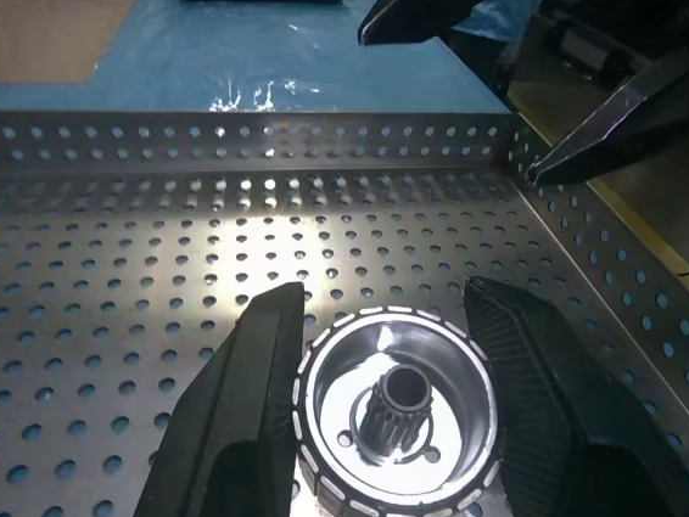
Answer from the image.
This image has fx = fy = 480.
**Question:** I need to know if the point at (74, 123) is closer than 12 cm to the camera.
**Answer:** no

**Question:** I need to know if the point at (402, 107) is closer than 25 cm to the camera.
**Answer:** no

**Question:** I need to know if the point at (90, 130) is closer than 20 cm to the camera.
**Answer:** no

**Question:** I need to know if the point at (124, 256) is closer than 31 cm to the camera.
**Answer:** yes

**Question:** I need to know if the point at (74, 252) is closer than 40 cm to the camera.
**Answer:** yes

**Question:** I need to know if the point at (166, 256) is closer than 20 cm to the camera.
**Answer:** no

